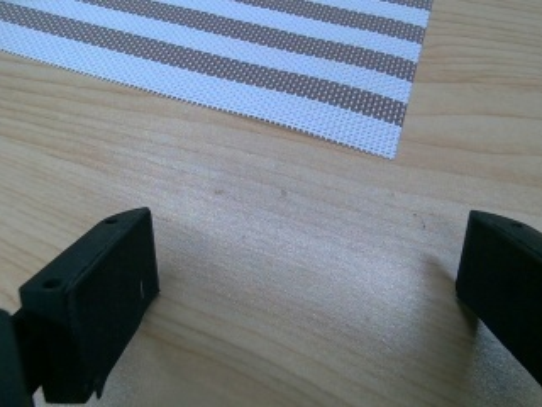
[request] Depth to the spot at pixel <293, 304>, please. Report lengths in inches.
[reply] 3.9in.
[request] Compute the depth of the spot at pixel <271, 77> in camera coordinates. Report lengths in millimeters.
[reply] Depth: 139mm.
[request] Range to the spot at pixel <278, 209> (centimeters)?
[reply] Somewhere near 11.3cm.
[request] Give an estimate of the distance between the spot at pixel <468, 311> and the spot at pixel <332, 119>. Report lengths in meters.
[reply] Estimated: 0.073m.
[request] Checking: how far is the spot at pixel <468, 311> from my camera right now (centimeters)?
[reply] It's about 9.9cm away.
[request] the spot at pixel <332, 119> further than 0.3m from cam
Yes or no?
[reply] No
